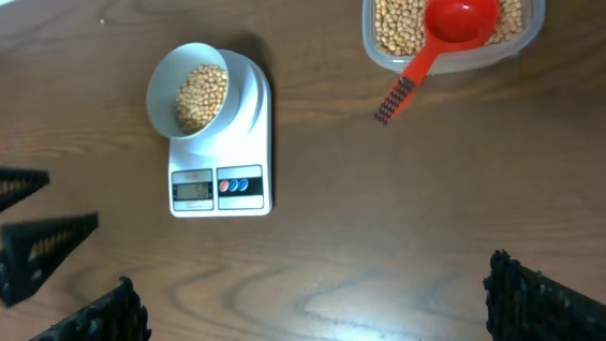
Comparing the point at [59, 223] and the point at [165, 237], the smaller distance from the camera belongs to the point at [59, 223].
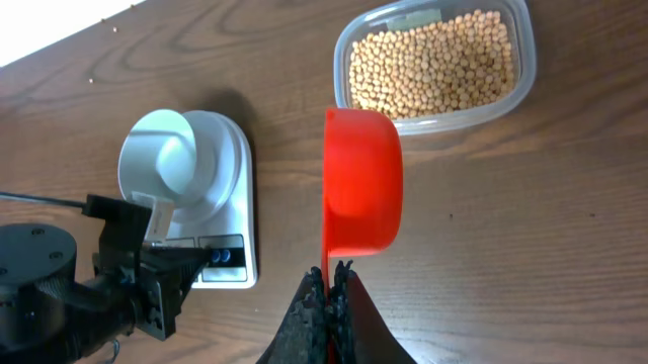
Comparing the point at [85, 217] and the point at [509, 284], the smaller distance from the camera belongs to the point at [509, 284].
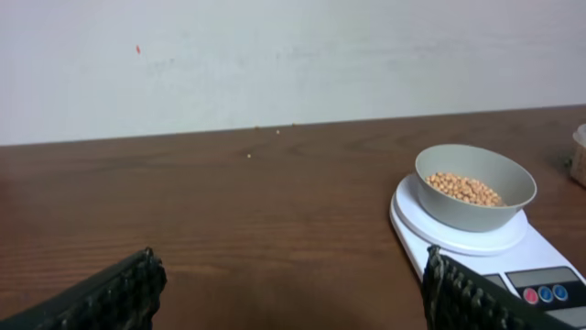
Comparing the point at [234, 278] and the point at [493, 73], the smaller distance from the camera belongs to the point at [234, 278].
